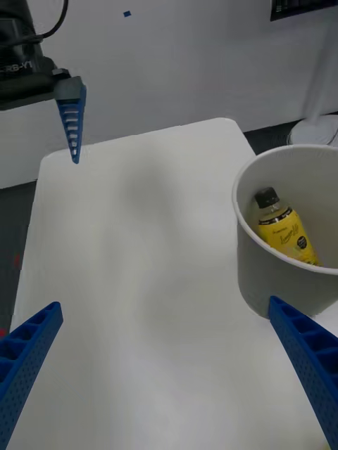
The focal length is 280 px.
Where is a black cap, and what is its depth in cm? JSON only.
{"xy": [265, 197], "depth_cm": 41.7}
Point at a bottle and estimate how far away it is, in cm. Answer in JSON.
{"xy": [277, 223], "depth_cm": 40.7}
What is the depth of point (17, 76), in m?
0.317
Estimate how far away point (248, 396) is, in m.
0.409
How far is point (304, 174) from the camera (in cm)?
42.4
